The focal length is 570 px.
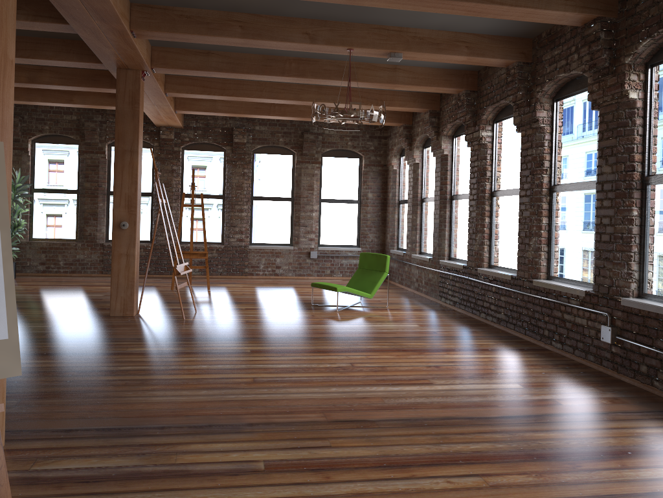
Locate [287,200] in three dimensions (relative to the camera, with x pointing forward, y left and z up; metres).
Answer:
(12.48, 0.96, 0.49)

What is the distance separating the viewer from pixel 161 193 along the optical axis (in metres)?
7.36

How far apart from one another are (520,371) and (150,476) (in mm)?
3403

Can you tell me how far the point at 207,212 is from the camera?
12200 millimetres

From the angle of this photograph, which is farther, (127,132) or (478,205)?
(478,205)

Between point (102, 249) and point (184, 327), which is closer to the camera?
point (184, 327)

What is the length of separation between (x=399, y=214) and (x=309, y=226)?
6.40 ft

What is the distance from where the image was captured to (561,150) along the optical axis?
20.5 ft

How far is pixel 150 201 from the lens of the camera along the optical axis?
39.4 feet

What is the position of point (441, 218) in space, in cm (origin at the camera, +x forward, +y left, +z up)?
(935, -179, 7)

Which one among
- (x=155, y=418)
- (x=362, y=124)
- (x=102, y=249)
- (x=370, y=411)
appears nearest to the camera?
(x=155, y=418)

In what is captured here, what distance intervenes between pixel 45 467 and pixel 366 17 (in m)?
4.88

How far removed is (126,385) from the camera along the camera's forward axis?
4293 mm

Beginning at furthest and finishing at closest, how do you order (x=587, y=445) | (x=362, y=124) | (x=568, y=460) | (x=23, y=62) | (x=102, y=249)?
(x=102, y=249), (x=23, y=62), (x=362, y=124), (x=587, y=445), (x=568, y=460)

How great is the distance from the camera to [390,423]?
144 inches

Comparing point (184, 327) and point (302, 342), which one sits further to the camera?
point (184, 327)

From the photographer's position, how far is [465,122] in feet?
26.8

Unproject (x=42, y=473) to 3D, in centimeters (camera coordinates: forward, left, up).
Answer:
(281, 141, -123)

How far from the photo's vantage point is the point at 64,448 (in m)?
3.11

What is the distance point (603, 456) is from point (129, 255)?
225 inches

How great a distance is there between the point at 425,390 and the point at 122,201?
180 inches

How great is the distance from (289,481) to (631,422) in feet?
7.92

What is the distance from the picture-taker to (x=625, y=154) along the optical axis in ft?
16.4
